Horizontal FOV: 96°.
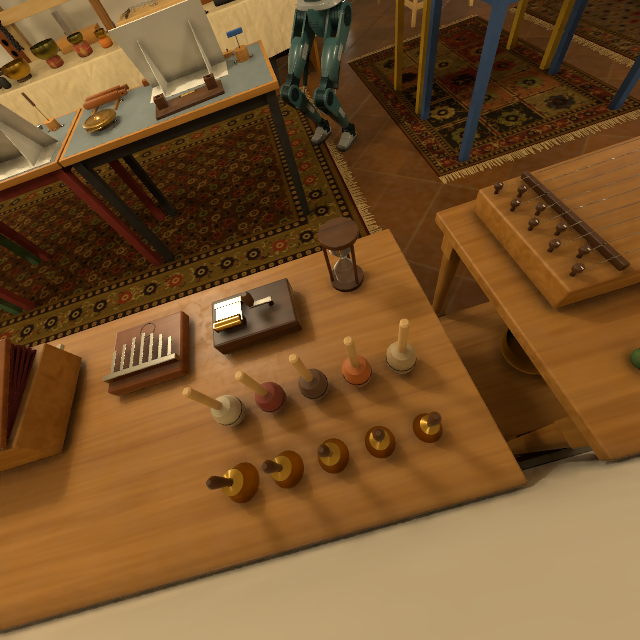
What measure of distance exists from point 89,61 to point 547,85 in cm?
370.7

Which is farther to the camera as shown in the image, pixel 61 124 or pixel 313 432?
pixel 61 124

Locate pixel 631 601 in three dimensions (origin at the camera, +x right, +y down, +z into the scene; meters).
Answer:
(0.124, 0.112, 0.114)

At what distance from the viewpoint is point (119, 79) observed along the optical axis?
2.598 metres

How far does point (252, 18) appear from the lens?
2.479 m

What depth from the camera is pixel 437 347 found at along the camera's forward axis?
1.932ft

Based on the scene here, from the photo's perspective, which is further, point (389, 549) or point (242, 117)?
point (242, 117)

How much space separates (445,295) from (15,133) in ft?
6.609

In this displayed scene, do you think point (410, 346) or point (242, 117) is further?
point (242, 117)

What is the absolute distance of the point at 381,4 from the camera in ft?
11.544

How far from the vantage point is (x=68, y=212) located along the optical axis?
259.8 centimetres

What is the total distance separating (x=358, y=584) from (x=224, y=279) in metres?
1.756

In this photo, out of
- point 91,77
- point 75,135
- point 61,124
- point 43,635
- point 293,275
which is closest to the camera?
point 43,635

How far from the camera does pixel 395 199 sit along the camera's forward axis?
1.840 meters

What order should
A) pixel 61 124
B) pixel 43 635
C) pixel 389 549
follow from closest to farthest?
pixel 389 549 → pixel 43 635 → pixel 61 124

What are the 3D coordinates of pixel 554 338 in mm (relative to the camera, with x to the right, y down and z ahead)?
(452, 36, 551)

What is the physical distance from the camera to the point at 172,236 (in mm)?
2117

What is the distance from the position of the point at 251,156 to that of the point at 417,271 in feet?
5.950

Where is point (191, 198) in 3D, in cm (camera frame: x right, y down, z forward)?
(-103.8, -98.1, 230.7)

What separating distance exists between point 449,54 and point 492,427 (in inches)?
135.28

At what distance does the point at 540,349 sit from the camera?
21.52 inches

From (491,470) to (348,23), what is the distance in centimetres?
231.7

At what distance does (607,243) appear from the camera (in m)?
0.529
